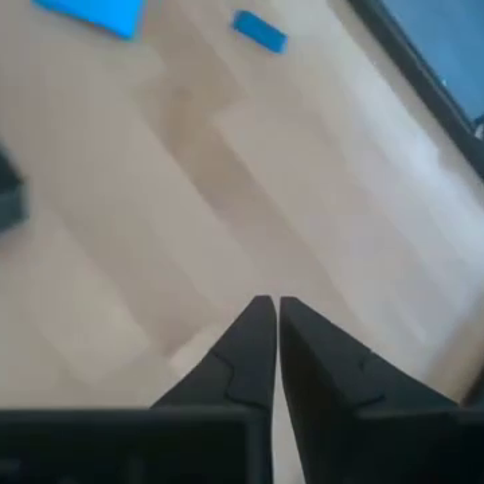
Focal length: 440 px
The arm brings its fingertips to the small blue eraser seen at (249,24) by translating the gripper one centimetre left, ten centimetres up and thirty-four centimetres forward.
